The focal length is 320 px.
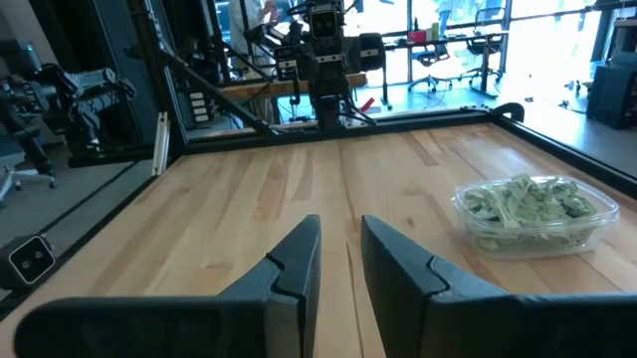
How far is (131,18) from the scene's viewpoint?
25.73 inches

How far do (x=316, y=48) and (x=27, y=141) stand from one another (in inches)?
22.86

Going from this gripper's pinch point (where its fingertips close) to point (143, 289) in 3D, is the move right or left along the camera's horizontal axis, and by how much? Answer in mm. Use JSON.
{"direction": "left", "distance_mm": 199}

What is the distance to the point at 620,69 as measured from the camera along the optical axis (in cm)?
265.8

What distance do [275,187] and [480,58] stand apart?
4482 mm

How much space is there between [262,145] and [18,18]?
337.3 centimetres

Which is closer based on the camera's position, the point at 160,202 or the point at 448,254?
the point at 448,254

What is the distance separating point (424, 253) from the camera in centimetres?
7.5

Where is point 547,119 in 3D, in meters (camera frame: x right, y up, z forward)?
(2.292, 0.579, 3.181)

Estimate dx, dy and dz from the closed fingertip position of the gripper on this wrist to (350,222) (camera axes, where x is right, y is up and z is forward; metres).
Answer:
(0.034, -0.039, 0.317)

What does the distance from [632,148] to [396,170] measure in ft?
9.33

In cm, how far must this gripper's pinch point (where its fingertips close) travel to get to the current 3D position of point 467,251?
28.8

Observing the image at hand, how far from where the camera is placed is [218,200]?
53.0 cm

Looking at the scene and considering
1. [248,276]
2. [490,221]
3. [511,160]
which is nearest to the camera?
[248,276]

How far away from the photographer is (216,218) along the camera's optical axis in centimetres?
47.8

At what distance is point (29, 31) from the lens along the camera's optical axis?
2772mm

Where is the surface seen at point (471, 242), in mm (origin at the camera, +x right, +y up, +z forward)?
(172, -71, 359)

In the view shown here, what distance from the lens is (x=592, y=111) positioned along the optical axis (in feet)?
9.67

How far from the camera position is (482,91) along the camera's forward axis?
3.98m

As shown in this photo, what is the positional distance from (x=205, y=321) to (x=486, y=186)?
14.60 inches

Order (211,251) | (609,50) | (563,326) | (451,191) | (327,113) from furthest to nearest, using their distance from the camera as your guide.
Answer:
(609,50) > (327,113) > (451,191) > (211,251) > (563,326)

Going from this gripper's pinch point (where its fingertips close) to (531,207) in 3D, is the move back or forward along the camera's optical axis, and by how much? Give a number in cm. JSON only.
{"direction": "forward", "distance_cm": 21.4}

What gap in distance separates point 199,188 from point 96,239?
0.18m

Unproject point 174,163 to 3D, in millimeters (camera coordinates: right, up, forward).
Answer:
(-320, 33, 730)

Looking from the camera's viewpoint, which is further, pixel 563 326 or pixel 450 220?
pixel 450 220

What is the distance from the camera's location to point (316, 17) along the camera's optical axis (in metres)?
0.55

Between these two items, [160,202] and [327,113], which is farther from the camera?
[327,113]
